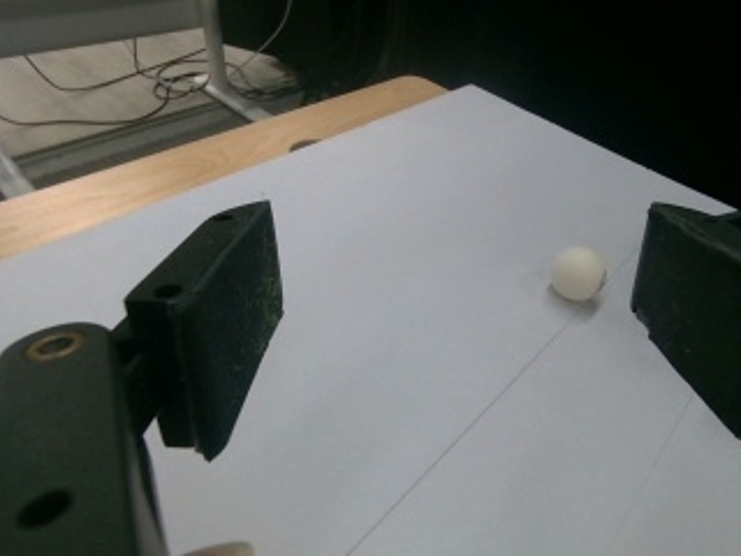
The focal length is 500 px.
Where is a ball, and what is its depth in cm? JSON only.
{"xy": [577, 274], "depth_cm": 35.8}
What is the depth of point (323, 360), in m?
0.310
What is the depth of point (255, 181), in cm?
44.3
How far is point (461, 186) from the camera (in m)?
0.487
